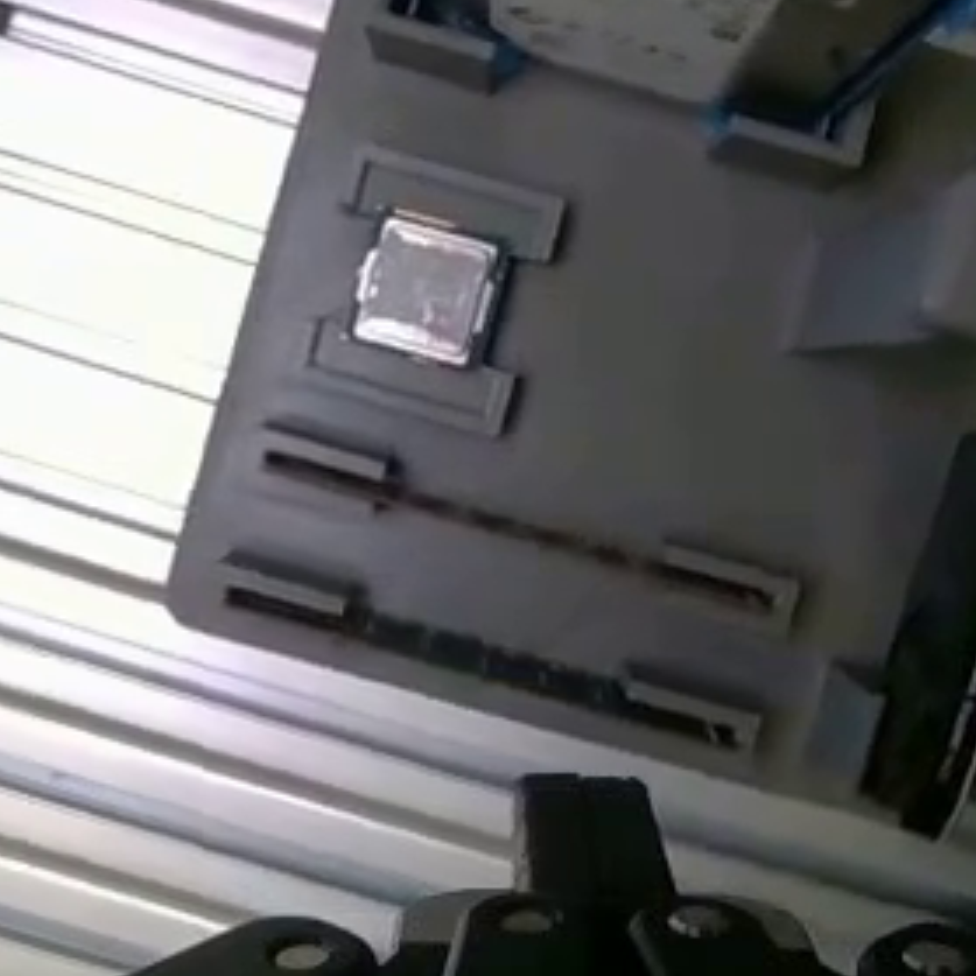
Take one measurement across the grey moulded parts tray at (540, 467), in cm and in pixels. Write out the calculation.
Actual size ≈ 16.4 cm
Edge pixels: (537, 720), (705, 132)
Size in pixels = √((705 - 537)² + (720 - 132)²) = 612 px
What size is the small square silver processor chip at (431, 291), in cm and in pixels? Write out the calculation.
Actual size ≈ 3.4 cm
Edge pixels: (362, 272), (490, 308)
Size in pixels = √((490 - 362)² + (308 - 272)²) = 133 px
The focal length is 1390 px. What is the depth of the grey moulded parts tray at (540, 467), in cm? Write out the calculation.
Distance from the camera = focal length × actual size / size in pixels = 1390 × 16.4 / 612 = 37.2 cm
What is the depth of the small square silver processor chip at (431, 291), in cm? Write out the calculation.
Distance from the camera = focal length × actual size / size in pixels = 1390 × 3.4 / 133 = 35.5 cm
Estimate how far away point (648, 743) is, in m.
0.372
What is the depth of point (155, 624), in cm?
37.6
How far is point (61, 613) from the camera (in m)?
0.376
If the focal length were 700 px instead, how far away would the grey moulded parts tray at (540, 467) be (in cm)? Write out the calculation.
Distance from the camera = focal length × actual size / size in pixels = 700 × 16.4 / 612 = 18.8 cm
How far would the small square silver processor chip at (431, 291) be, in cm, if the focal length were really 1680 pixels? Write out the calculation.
Distance from the camera = focal length × actual size / size in pixels = 1680 × 3.4 / 133 = 42.9 cm
